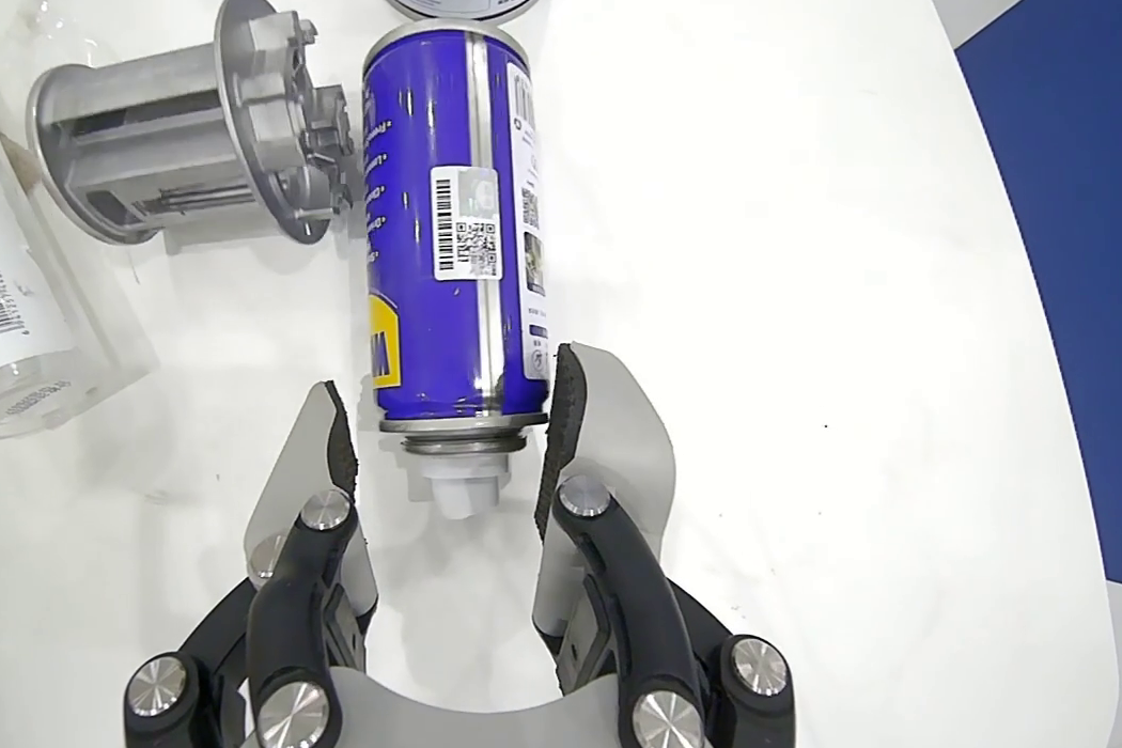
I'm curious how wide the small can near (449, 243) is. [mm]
40

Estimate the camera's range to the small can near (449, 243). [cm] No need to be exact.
11

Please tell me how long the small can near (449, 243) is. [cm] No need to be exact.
11

